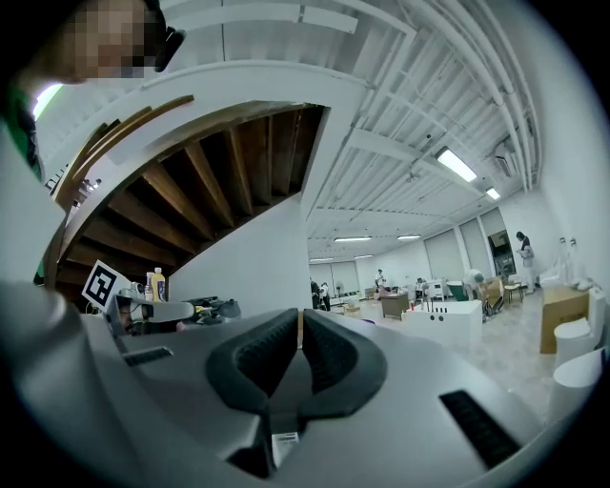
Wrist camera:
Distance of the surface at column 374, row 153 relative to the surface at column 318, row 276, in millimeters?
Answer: 4319 mm.
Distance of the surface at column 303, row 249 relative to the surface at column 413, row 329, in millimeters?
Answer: 3097 mm.
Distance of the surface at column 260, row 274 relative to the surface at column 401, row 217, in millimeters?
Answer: 3707 mm.
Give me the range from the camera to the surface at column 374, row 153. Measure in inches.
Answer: 60.9 in.
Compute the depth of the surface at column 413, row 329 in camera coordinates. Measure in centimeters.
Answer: 244.7 cm.
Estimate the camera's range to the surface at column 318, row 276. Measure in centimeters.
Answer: 514.1 cm.
